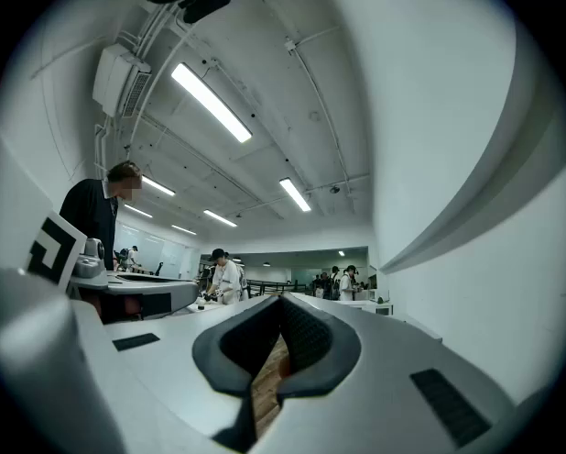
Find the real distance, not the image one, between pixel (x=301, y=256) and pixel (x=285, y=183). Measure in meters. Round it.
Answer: Roughly 4.0 m
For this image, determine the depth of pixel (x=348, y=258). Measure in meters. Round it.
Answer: Roughly 5.3 m
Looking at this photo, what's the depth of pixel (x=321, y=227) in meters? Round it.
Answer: Roughly 4.2 m
